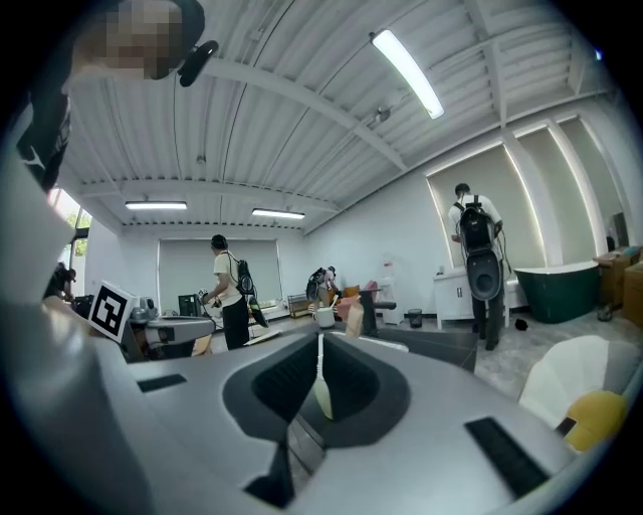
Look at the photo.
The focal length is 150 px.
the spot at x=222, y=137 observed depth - 1.37 meters
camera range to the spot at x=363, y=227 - 3.37 meters
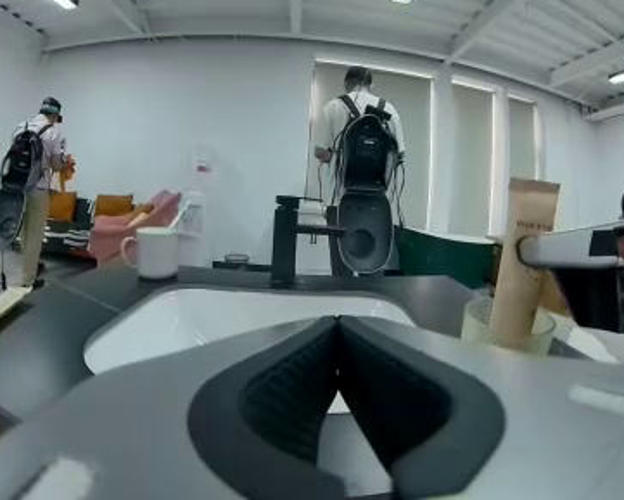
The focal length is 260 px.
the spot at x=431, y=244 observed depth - 2.33 meters
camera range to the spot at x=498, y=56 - 2.24 meters
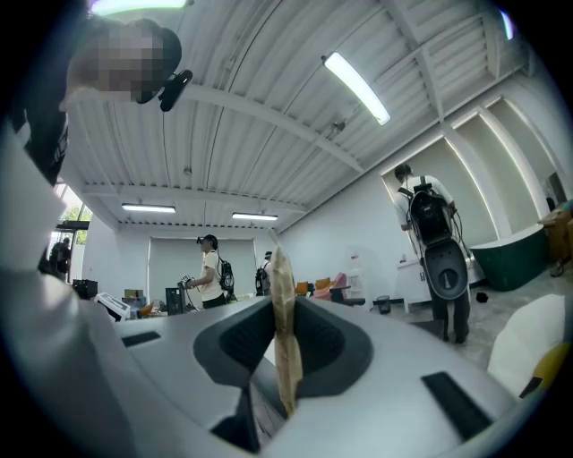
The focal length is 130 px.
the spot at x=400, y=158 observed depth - 2.02 meters
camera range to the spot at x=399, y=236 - 2.06 meters
